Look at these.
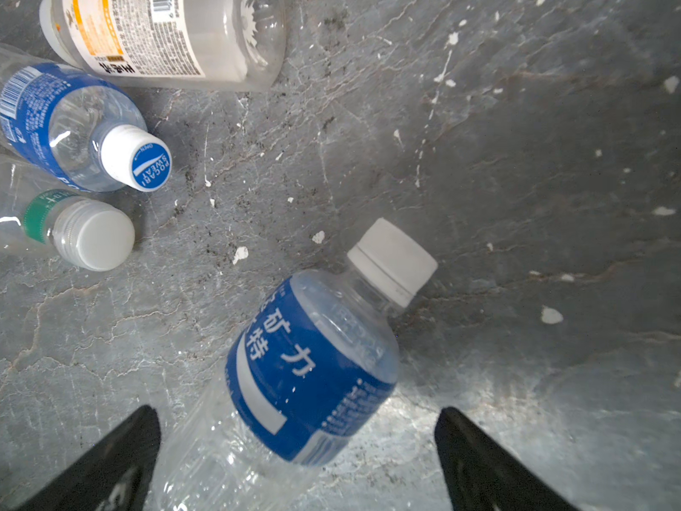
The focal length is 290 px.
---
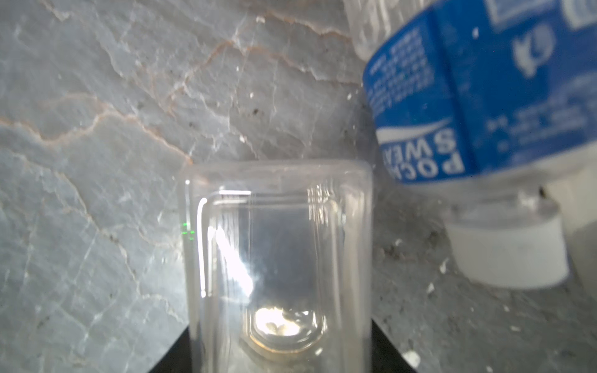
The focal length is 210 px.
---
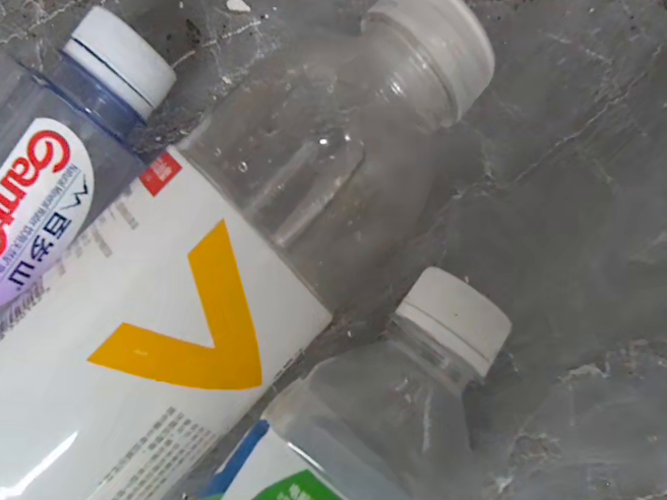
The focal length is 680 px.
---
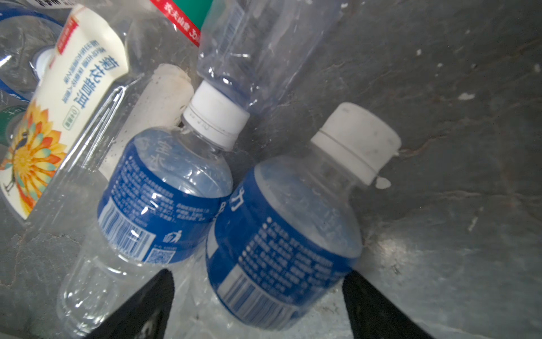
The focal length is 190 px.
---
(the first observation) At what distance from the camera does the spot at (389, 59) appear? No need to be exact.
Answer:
157 mm.
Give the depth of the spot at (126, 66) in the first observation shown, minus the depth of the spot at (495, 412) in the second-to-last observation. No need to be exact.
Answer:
-75 mm.
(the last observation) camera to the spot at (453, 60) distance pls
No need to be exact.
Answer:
97 mm.
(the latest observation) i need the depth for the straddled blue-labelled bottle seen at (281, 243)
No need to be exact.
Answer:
67 mm.
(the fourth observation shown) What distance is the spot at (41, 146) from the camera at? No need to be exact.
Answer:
104 mm.
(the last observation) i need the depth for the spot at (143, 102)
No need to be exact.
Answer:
163 mm.
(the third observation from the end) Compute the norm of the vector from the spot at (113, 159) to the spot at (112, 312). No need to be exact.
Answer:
78 mm.
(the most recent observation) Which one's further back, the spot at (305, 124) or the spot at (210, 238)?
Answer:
The spot at (305, 124).
